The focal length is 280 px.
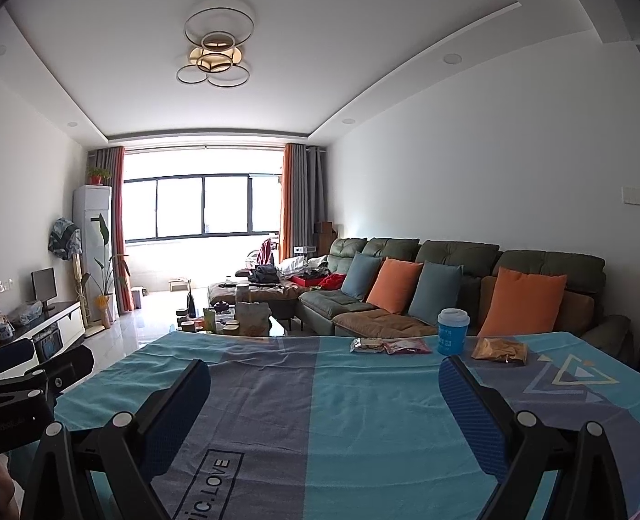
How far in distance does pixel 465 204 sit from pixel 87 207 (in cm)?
399.4

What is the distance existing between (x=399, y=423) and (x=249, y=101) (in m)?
3.172

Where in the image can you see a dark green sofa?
(458,259)

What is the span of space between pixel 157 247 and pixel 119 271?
5.486ft

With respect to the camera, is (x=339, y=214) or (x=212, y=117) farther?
(x=339, y=214)

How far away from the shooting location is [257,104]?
2759 millimetres

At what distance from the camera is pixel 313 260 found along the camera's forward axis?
11.341 feet

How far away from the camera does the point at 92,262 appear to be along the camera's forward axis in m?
2.586

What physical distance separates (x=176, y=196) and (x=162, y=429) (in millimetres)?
5581

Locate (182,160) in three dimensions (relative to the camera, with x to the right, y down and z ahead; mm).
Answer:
(-2321, -1729, 4200)

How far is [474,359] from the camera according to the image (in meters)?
0.420

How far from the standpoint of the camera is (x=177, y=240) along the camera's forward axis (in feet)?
15.847

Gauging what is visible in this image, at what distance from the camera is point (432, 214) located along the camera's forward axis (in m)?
2.231

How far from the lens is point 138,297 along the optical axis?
3.524 meters

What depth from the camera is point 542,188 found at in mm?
1272

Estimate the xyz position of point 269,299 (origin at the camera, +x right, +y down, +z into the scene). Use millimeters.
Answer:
(-474, 365, 2587)

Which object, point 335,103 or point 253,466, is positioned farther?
point 335,103

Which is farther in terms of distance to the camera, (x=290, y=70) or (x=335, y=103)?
(x=335, y=103)
